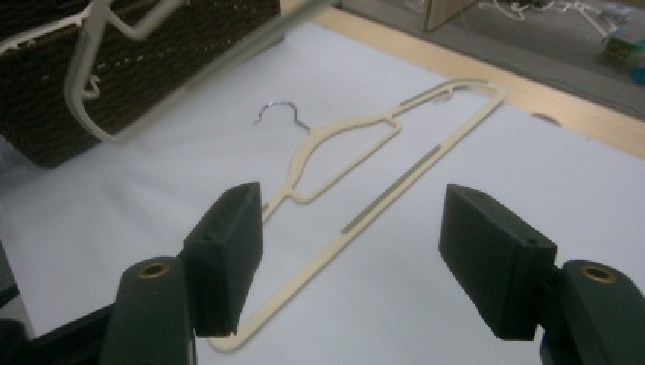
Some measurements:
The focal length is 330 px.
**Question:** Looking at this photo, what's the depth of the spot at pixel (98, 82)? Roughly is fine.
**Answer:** 0.37 m

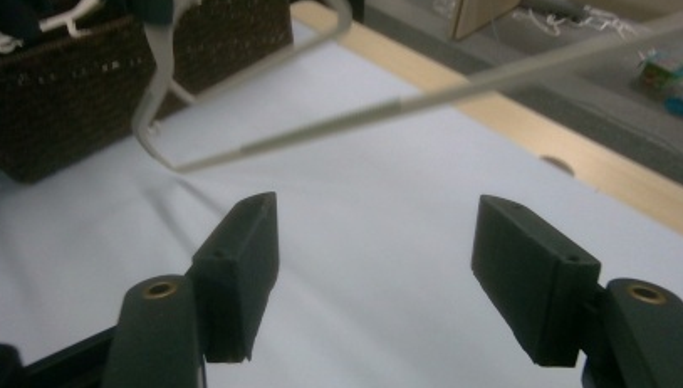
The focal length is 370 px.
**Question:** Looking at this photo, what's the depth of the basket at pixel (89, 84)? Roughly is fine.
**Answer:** 0.37 m

